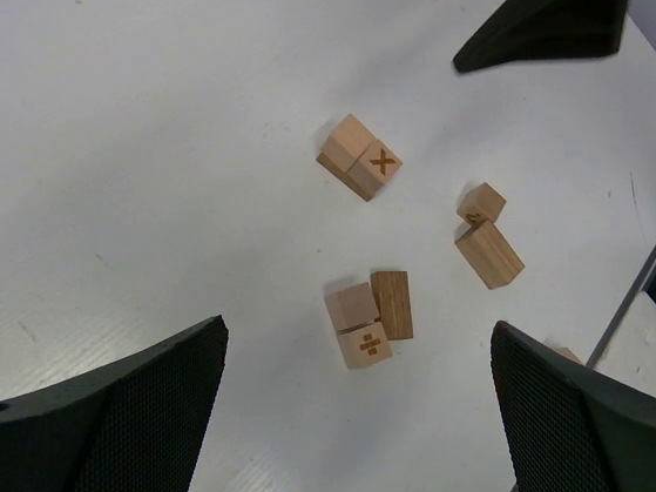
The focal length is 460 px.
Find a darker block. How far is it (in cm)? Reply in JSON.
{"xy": [393, 304], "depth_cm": 39.6}
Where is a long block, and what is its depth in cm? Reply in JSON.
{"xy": [489, 254], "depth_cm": 43.0}
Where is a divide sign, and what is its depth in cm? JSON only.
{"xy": [366, 343], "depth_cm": 36.4}
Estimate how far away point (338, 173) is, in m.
0.405
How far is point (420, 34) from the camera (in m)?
0.488
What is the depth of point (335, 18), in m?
0.449
